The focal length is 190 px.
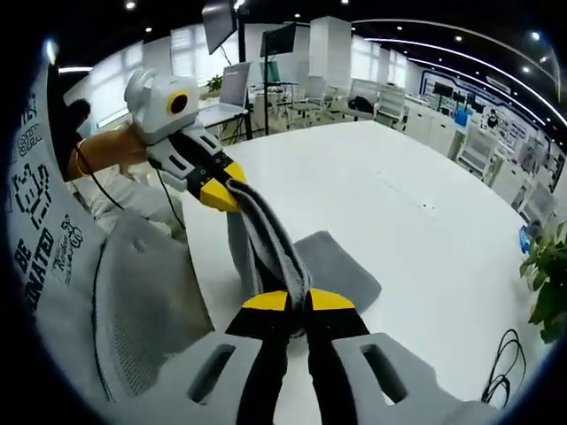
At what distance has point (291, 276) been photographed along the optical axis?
11.4 cm

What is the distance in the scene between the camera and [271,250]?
143 mm

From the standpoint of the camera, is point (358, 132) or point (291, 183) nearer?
point (291, 183)

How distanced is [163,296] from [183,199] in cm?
33.2

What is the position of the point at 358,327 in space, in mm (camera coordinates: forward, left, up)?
(64, -27, -51)

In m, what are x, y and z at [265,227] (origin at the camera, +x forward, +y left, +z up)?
(0.150, 0.023, -0.017)

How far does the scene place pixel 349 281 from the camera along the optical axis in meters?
0.308

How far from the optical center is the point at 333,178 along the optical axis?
1.816 feet

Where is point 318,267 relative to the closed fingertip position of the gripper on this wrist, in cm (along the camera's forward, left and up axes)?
(20.5, -3.5, -5.8)

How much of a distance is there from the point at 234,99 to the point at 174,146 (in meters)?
0.762

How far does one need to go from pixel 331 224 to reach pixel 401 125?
2865 millimetres

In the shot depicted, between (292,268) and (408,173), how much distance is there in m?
0.660

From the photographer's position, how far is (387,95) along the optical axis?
2261 mm

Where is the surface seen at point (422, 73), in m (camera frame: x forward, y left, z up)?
(4.225, -4.610, 4.789)

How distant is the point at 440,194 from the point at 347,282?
491 millimetres

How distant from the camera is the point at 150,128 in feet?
0.457

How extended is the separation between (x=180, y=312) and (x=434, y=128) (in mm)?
2964

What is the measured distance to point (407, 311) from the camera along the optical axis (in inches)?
9.88

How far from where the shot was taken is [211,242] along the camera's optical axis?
0.376 meters

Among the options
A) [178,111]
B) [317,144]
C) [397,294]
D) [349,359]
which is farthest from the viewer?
[317,144]

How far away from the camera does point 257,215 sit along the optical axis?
161 millimetres

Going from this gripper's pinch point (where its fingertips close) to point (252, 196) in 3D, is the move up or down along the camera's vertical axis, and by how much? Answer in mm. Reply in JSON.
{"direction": "up", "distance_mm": 65}

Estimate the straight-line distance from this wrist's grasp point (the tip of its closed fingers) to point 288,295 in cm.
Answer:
3.2

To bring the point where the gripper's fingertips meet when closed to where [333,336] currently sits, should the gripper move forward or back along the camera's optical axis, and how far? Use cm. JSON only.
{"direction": "back", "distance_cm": 6.8}

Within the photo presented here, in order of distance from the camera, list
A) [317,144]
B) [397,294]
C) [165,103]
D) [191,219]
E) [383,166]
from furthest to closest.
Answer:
1. [317,144]
2. [383,166]
3. [191,219]
4. [397,294]
5. [165,103]

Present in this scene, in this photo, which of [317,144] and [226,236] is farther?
[317,144]
